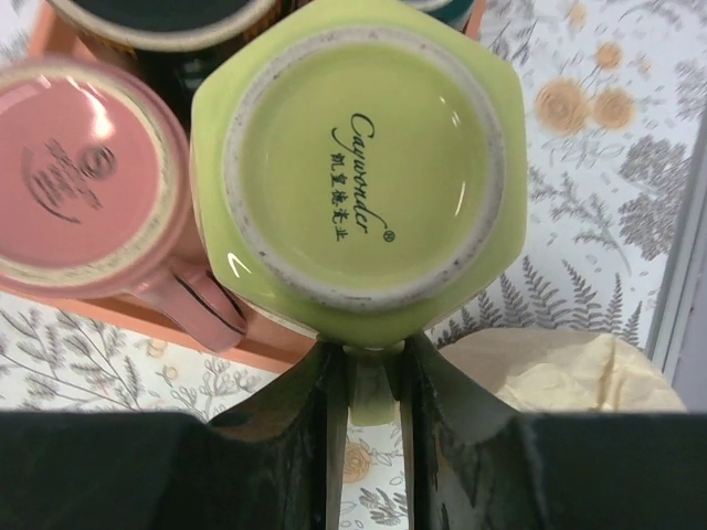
The depth of the spot at pixel (271, 62) is 7.3 centimetres.
The nearer to the camera, of the spot at pixel (644, 61) and the spot at pixel (69, 144), is the spot at pixel (69, 144).
Taking depth into account, the spot at pixel (432, 266) and the spot at pixel (168, 144) are 13.1 centimetres apart.
The spot at pixel (168, 144) lies at roughly 17.3 centimetres from the camera.
For the spot at pixel (298, 266) versus the spot at pixel (27, 40), closer to the camera is the spot at pixel (298, 266).
